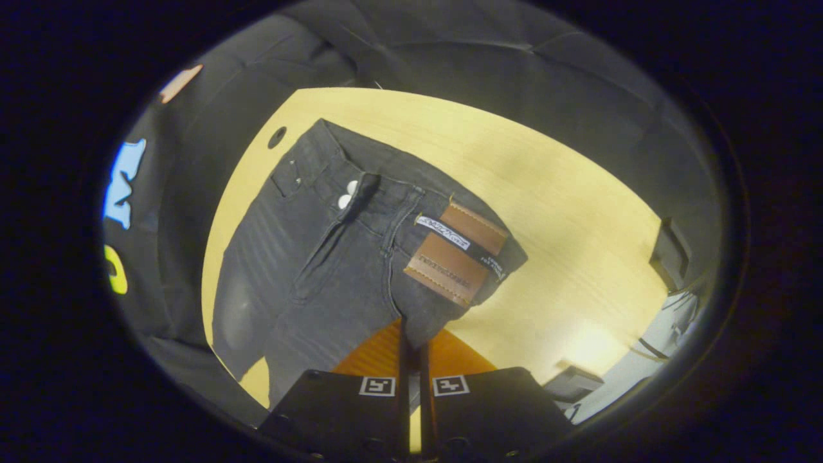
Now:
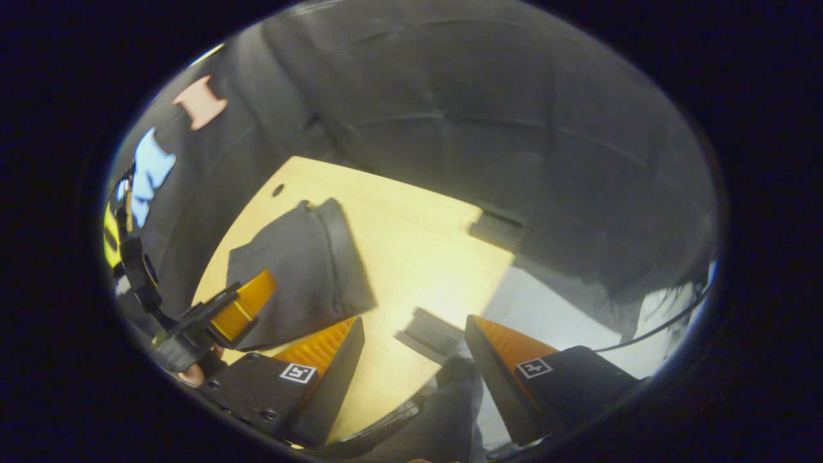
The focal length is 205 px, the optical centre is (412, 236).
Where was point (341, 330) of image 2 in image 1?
moved
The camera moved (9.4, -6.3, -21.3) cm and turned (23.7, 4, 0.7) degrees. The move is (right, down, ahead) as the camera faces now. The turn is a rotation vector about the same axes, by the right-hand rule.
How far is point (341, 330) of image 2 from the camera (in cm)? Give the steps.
In image 1: it moved, so can't triangulate
Depth by eye ~ 11.7 cm
